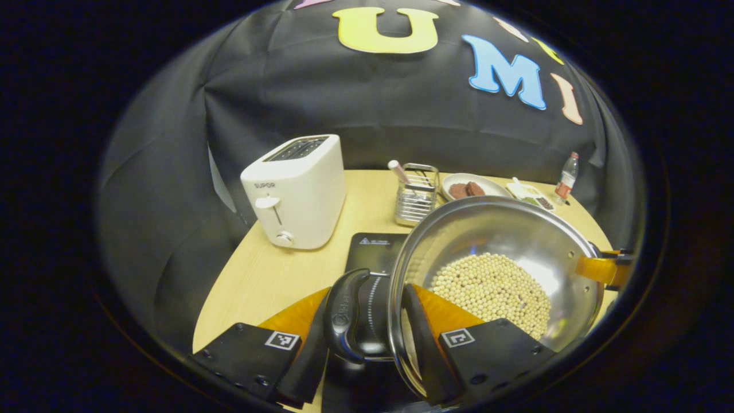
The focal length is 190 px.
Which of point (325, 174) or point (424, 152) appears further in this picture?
point (424, 152)

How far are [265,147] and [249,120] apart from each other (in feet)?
0.438

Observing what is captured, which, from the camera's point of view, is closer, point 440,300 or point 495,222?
point 440,300

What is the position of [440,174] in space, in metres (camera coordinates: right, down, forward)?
(0.254, -0.134, 0.584)

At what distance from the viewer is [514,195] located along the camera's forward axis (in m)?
0.450

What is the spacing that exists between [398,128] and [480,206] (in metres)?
0.427

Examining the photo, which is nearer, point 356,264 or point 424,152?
point 356,264

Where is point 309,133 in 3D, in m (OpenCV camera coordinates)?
(-0.185, -0.277, 0.531)

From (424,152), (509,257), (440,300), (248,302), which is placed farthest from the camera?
(424,152)

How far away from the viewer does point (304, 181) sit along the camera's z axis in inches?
9.39

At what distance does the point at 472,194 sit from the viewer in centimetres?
44.0

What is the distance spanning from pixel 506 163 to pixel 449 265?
24.41 inches

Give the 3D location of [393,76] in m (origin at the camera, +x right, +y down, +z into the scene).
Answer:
(0.079, -0.444, 0.402)

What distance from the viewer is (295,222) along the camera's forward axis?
272mm

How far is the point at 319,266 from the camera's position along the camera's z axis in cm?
30.0

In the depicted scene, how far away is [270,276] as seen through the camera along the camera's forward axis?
0.274 meters

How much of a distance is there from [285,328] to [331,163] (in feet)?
1.008

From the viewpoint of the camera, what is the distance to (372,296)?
0.191 m

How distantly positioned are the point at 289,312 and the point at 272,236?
0.236m

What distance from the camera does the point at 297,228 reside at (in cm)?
28.0

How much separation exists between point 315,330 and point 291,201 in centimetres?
20.5

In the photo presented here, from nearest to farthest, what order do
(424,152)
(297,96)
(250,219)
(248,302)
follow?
(248,302) < (297,96) < (424,152) < (250,219)

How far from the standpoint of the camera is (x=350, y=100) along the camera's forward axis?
46.1 centimetres
